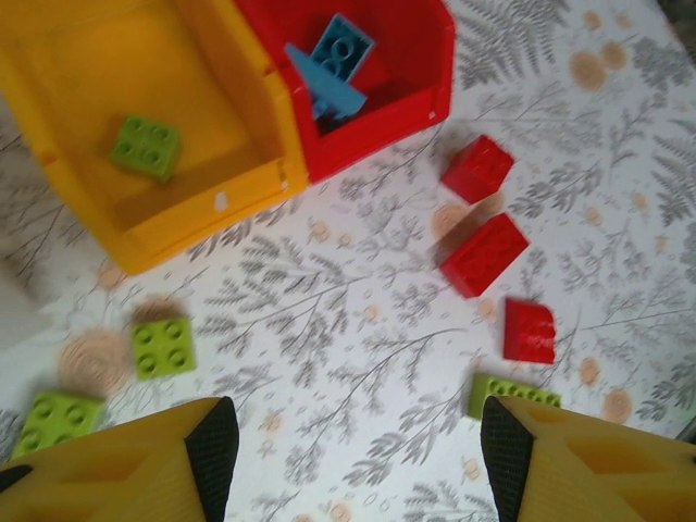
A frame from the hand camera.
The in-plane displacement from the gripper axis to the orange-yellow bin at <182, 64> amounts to 11.8 centimeters to the left and 6.8 centimeters up.
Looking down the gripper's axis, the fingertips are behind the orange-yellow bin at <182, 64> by 24.7 centimeters.
